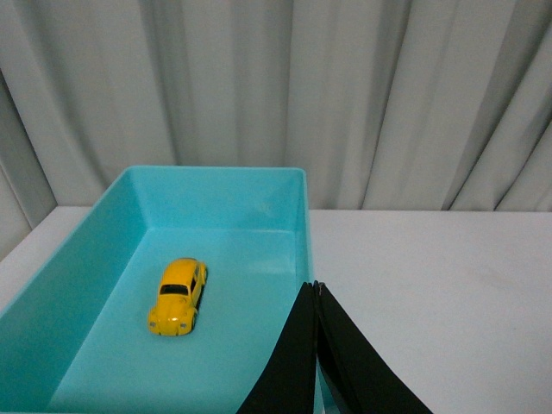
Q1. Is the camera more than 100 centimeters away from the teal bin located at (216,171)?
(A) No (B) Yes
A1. A

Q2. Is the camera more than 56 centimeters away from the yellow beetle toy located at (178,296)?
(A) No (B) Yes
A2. A

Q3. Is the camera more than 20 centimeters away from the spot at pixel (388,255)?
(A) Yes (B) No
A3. A

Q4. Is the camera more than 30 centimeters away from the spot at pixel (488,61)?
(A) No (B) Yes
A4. B

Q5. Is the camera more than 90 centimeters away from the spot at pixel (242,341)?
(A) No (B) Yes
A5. A

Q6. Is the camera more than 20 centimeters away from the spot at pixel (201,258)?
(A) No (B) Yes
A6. B

